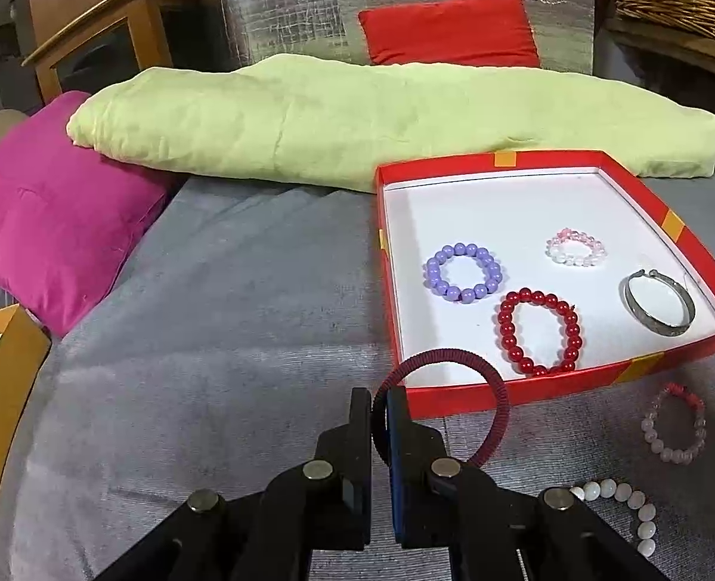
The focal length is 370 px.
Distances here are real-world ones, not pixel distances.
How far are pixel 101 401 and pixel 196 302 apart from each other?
11.6 centimetres

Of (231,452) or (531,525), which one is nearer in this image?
(531,525)

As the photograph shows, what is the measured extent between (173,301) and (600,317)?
0.333m

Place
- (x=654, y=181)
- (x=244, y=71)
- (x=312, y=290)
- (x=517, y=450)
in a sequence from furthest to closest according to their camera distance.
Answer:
(x=244, y=71)
(x=654, y=181)
(x=312, y=290)
(x=517, y=450)

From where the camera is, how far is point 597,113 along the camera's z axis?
35.5 centimetres

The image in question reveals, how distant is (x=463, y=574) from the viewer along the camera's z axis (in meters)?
0.045

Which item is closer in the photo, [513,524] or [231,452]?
[513,524]

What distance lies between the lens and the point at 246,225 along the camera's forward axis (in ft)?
1.185

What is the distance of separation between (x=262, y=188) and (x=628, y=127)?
466mm

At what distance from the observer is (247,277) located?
0.300 m

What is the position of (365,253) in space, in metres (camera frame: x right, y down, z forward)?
(0.007, -0.031, 0.301)

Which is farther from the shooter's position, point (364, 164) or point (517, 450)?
point (364, 164)

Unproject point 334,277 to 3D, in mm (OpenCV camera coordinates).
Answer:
(-18, -10, 283)

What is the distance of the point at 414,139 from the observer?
0.352 metres

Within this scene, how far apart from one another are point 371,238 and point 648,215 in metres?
0.273

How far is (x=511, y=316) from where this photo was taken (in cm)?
21.2

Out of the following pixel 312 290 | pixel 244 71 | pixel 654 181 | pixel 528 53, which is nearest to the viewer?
pixel 312 290

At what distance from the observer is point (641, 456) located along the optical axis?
134 millimetres

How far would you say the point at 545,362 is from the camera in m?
0.188

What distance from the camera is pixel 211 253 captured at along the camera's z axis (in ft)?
1.104

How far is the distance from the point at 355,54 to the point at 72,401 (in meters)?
0.925

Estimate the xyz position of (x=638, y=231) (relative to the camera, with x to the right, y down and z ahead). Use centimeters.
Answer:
(25.6, -5.7, 25.9)
